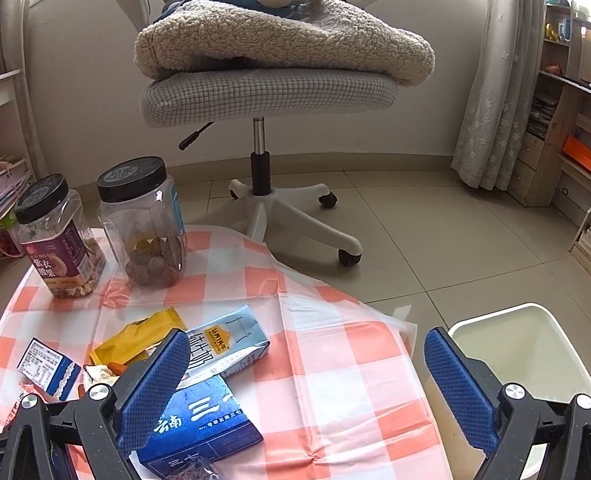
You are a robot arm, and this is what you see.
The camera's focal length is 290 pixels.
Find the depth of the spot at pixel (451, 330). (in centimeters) 30.8 centimeters
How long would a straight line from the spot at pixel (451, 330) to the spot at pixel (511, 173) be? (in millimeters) 1350 millimeters
